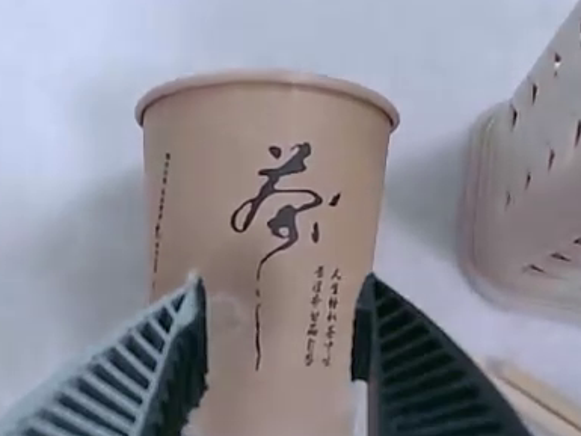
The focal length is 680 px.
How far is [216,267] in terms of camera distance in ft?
0.513

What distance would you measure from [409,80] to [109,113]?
0.107 metres

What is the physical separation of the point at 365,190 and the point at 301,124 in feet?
0.080

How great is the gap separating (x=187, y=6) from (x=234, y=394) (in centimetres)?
15.4

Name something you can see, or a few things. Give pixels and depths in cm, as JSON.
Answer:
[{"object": "printed cup", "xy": [266, 249], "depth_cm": 15.5}, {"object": "chopsticks", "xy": [574, 414], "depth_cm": 21.4}]

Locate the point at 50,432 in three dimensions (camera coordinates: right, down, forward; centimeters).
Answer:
(-3.2, 2.9, 9.1)

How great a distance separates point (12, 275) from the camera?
220 millimetres

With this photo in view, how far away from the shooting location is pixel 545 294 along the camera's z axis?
0.700ft

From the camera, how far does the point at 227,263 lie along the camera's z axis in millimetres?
156

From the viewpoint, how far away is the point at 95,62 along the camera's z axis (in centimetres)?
24.2

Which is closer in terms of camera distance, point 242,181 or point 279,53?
point 242,181

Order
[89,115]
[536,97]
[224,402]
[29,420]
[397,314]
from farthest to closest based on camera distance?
[89,115], [536,97], [224,402], [397,314], [29,420]

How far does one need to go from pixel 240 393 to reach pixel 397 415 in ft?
0.199

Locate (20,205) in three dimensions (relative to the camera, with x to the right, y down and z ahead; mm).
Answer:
(-92, -4, 227)

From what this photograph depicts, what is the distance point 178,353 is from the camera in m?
0.114

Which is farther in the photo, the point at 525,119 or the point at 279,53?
the point at 279,53

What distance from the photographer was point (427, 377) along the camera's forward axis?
4.13 inches

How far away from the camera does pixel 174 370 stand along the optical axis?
0.110m
